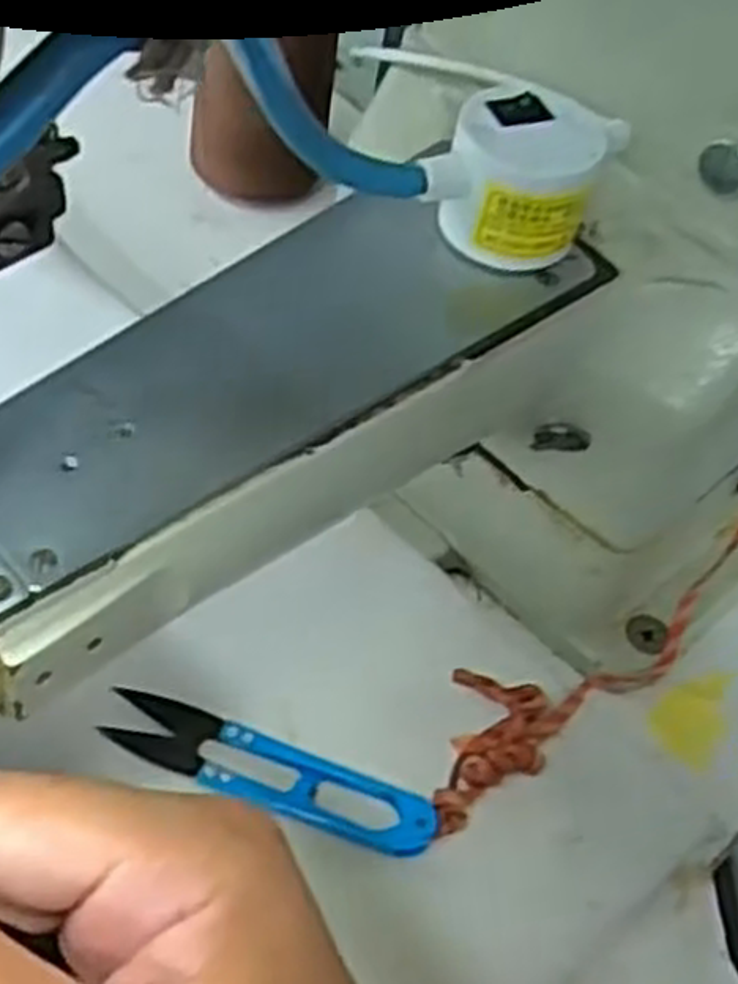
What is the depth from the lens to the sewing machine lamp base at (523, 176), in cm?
30.7
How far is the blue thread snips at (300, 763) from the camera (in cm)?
35.9
